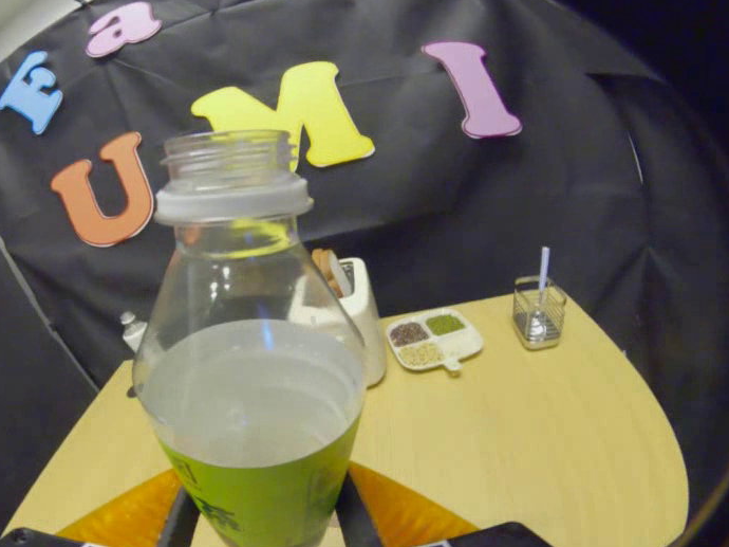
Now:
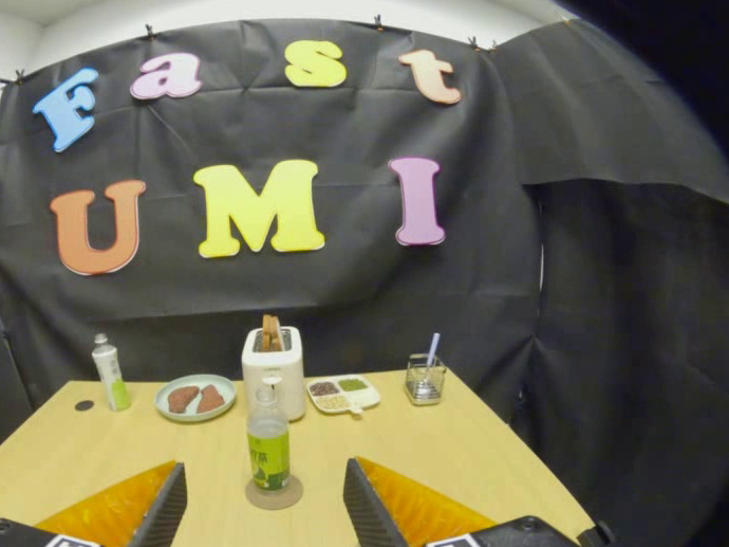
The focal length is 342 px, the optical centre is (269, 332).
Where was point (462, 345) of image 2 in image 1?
[572, 261]
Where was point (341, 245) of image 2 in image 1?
[397, 148]
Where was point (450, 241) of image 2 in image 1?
[529, 131]
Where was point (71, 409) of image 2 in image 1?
[123, 397]
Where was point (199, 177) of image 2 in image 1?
[197, 108]
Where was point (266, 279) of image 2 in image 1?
[313, 203]
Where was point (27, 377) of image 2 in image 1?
[88, 363]
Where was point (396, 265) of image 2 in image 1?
[472, 164]
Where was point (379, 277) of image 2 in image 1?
[455, 181]
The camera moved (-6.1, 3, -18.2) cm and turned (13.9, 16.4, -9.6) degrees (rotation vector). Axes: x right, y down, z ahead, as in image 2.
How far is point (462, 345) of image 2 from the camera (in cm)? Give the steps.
In image 1: (572, 261)
Lens distortion: too large to triangulate
Depth ≈ 93.1 cm
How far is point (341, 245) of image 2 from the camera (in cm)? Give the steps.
In image 1: (397, 148)
Lens distortion: too large to triangulate
Depth ≈ 87.6 cm
